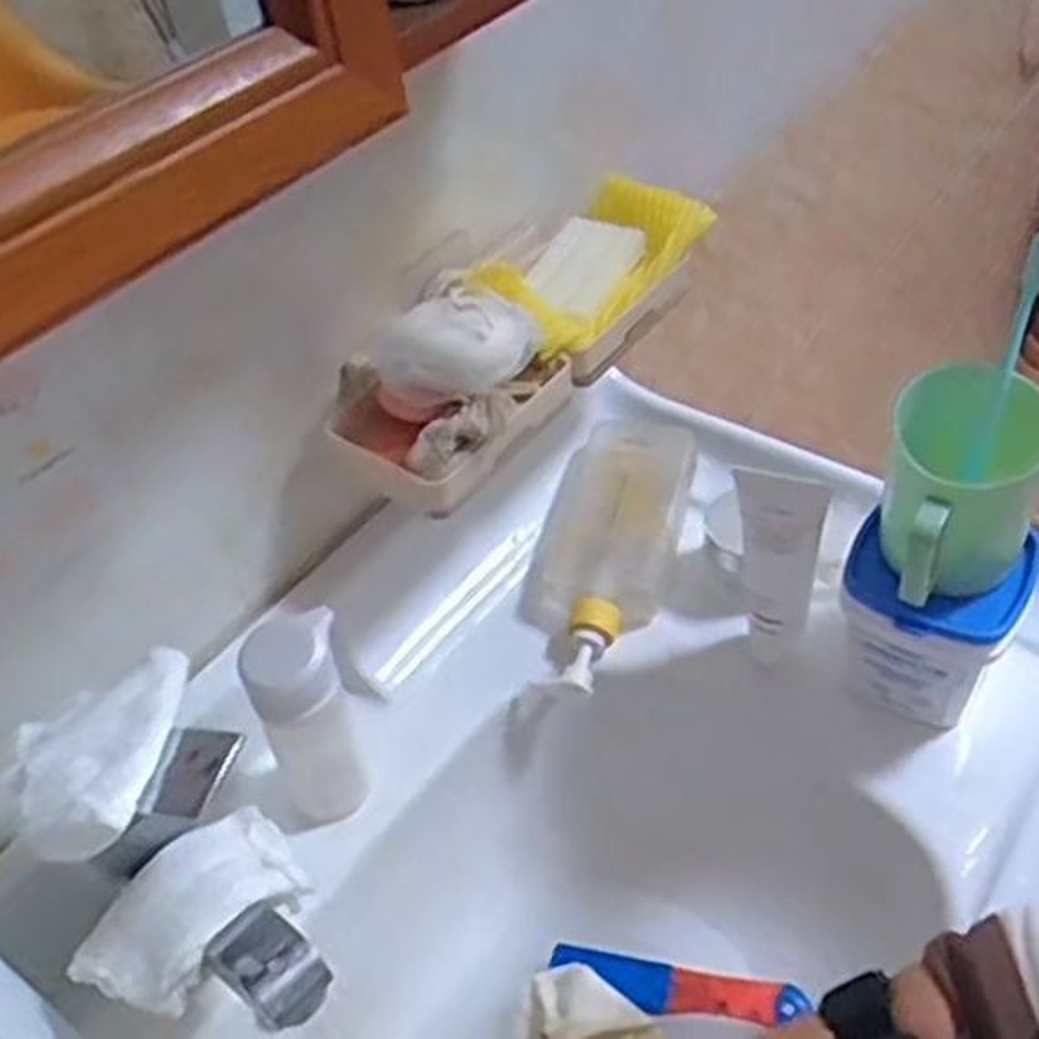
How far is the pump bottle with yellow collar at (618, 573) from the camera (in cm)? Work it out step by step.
Endpoints: (639, 421), (567, 690)
Real size ≈ 18.4 cm
Size in pixels = sqrt((639 - 567)^2 + (690 - 421)^2) = 278 px
Focal length ≈ 1120 px
Depth = focal length * real size / size in pixels = 1120 * 18.4 / 278 = 74.1 cm
